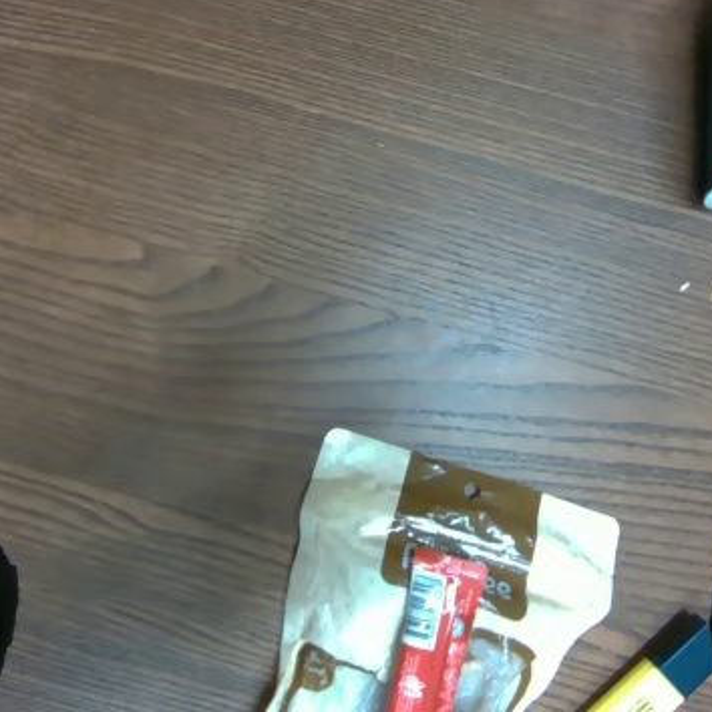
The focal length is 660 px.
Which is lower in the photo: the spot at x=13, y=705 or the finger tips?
In the photo, the spot at x=13, y=705 appears lower than the finger tips.
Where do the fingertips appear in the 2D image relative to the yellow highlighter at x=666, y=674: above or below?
The fingertips appear above the yellow highlighter at x=666, y=674 in the 2D image.
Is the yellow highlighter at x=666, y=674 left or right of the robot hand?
From what I can see, right.
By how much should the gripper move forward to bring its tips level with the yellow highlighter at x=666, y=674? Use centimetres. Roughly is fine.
The yellow highlighter at x=666, y=674 is 14 centimetres ahead.
